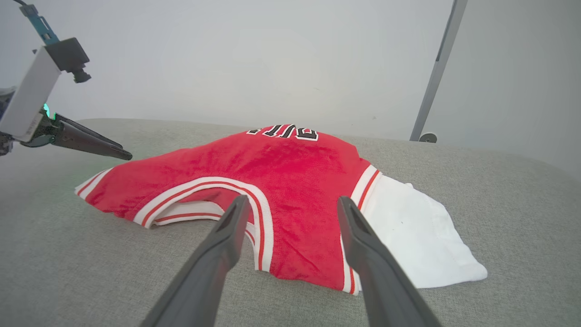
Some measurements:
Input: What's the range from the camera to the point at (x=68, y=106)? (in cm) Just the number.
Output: 71.4
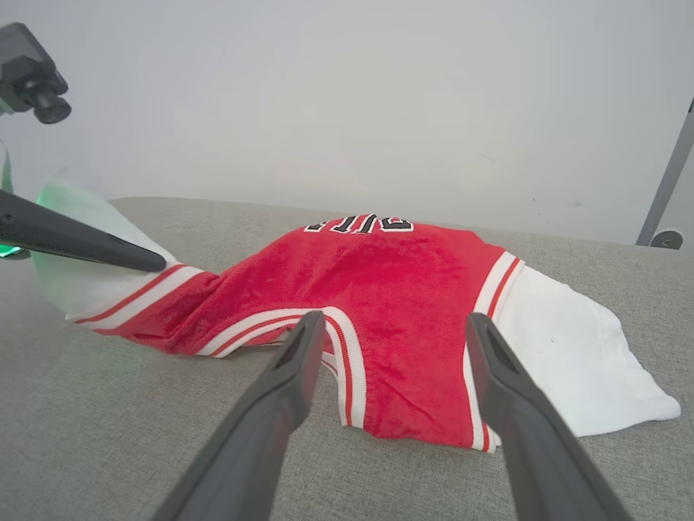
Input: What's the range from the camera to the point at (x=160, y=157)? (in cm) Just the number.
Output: 75.1
